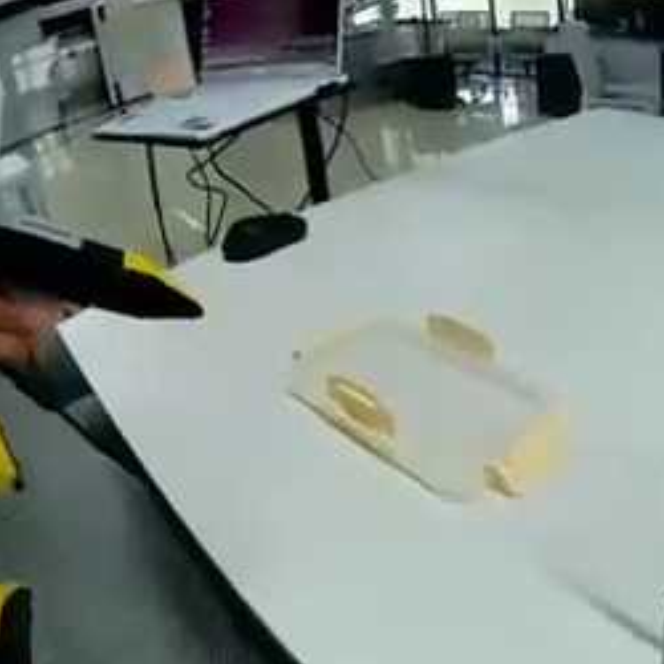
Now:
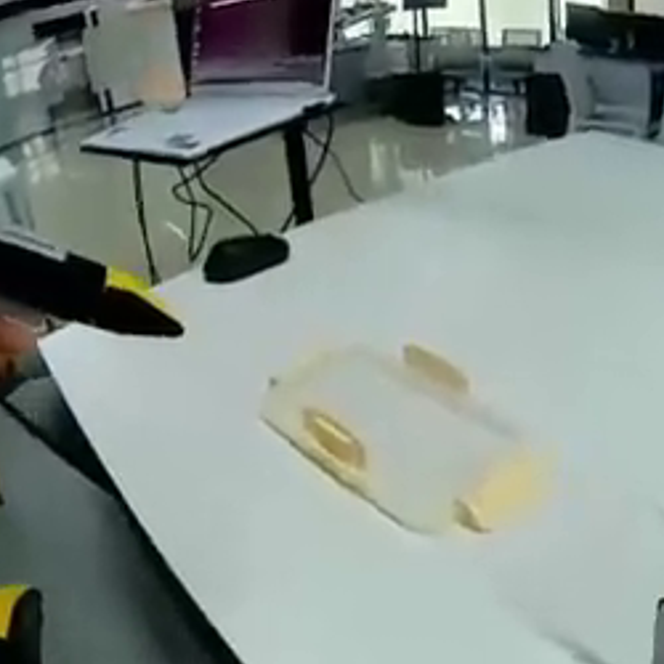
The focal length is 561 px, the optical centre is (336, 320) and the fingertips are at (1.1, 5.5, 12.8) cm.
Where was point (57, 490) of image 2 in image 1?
[81, 473]
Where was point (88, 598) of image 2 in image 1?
[112, 584]
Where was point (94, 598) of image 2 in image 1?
[118, 583]
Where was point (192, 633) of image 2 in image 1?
[227, 614]
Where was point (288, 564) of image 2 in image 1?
[319, 536]
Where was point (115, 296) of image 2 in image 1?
[134, 279]
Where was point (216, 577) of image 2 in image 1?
[249, 557]
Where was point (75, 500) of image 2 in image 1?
[101, 484]
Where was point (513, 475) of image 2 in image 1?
[540, 439]
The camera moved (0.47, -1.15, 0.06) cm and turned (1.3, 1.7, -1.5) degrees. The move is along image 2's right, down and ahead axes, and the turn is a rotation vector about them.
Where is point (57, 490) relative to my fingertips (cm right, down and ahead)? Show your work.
In image 1: (81, 473)
Lens distortion: too large to triangulate
Estimated depth ≈ 30.9 cm
Right of the camera ≈ -17.5 cm
Down from the camera ≈ 10.6 cm
Offset = (right, down, depth) - fingertips = (-17.5, 10.6, 30.9) - (1.1, 5.5, 12.8) = (-18.6, 5.1, 18.1) cm
Between the fingers? no
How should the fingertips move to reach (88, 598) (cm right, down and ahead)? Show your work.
In image 1: (112, 584)
Lens distortion: too large to triangulate
Estimated depth ≈ 24.1 cm
Right of the camera ≈ -12.7 cm
Down from the camera ≈ 14.2 cm
Offset = (right, down, depth) - fingertips = (-12.7, 14.2, 24.1) - (1.1, 5.5, 12.8) = (-13.8, 8.7, 11.3) cm
Between the fingers? no
